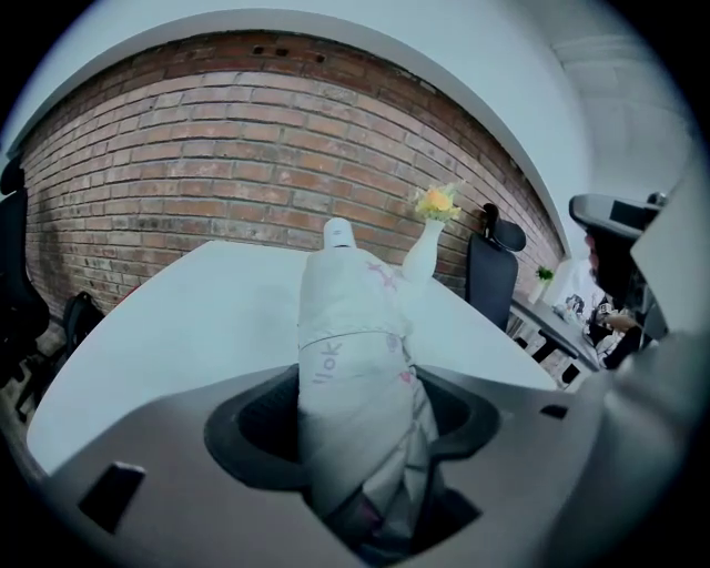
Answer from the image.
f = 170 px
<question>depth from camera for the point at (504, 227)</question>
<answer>approximately 0.568 m</answer>
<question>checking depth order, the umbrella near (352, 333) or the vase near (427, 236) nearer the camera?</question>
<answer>the umbrella</answer>
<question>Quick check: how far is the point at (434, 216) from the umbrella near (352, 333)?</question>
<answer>approximately 0.462 m</answer>
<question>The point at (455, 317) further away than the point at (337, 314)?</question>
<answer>yes</answer>
